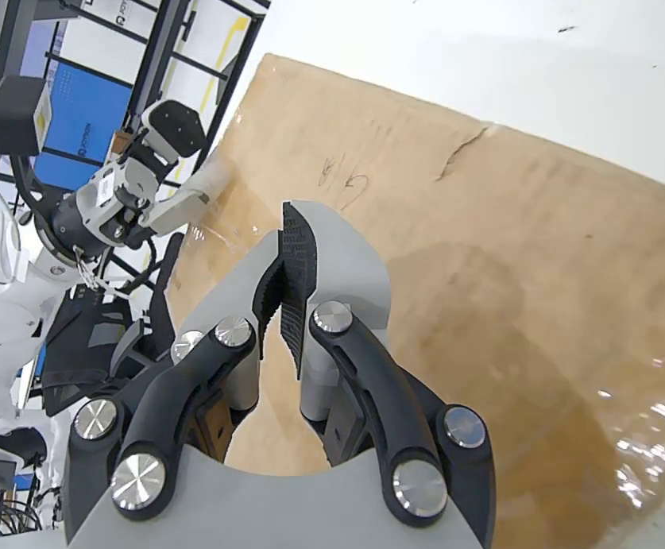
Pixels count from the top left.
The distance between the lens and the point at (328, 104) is 19.7 cm.
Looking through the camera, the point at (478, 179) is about 12.9 cm away.
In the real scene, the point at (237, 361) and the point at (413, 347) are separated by 7.6 cm, point to point.
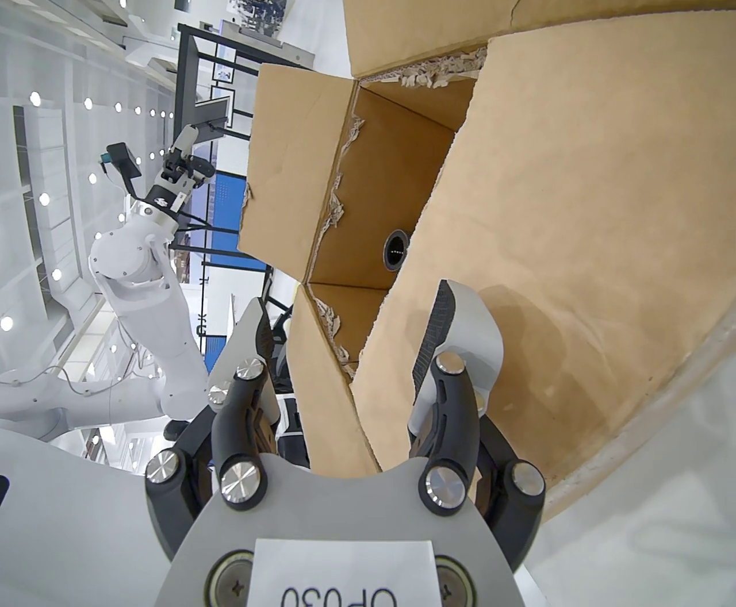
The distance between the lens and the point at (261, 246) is 39.6 cm.
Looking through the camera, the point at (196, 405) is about 54.7 cm away.
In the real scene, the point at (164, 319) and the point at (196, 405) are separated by 19.4 cm, point to point.
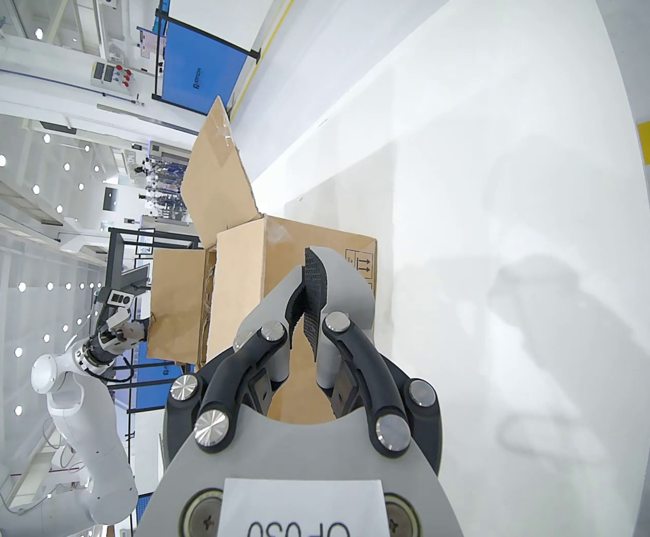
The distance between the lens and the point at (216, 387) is 6.7 cm.
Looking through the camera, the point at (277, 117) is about 220.9 cm away.
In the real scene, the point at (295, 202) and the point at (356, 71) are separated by 126.1 cm, point to point.
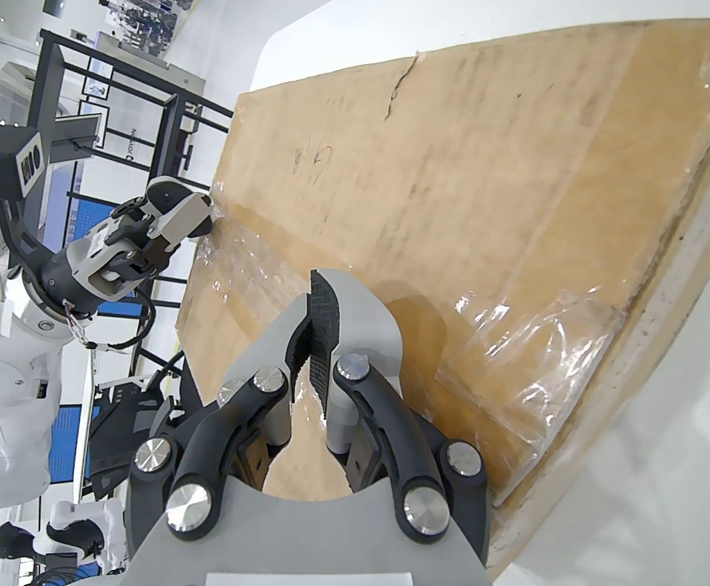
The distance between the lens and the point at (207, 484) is 5.8 cm.
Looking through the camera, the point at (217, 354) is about 23.2 cm away.
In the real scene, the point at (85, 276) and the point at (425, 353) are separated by 27.2 cm, point to point.
